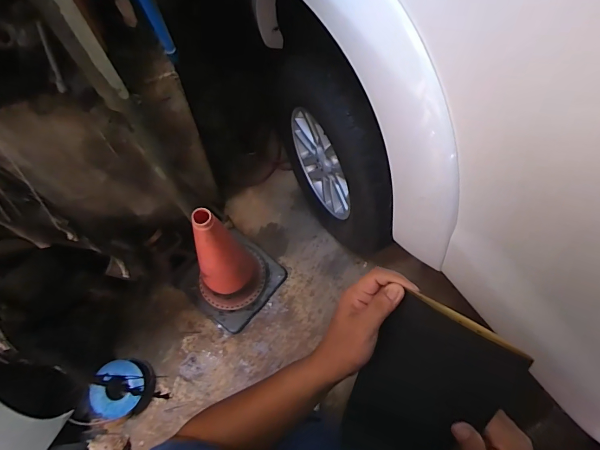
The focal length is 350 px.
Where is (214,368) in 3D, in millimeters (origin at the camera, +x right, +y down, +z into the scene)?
(-367, 614, 1507)

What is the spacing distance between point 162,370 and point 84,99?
112.3cm

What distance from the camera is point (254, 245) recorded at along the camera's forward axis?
5.512ft

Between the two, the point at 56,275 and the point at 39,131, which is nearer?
the point at 39,131

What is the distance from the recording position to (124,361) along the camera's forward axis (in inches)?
56.08

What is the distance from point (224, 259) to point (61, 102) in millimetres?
592

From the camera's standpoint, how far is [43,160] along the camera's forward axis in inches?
40.86

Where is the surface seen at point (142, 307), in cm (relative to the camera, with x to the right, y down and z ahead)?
(-67.3, 35.2, 150.1)

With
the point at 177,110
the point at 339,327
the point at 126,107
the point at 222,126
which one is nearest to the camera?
the point at 339,327

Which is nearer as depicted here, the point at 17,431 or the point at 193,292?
the point at 17,431

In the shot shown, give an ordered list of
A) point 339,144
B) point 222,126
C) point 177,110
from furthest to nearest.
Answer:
point 222,126 > point 339,144 > point 177,110

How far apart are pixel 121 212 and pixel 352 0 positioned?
1114 millimetres

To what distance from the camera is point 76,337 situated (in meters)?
1.37

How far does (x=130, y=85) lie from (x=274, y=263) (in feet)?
3.03

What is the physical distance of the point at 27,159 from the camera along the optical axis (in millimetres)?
1010

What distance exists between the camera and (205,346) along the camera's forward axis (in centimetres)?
151.7

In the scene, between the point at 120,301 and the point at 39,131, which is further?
the point at 120,301

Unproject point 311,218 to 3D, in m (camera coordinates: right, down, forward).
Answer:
(0.056, -0.030, 1.677)

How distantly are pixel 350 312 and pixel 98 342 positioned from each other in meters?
1.41

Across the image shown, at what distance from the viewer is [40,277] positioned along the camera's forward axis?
1.25m

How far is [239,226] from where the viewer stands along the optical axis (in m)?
1.74

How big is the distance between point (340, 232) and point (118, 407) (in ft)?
3.61

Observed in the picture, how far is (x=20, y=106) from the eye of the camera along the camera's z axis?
0.83m
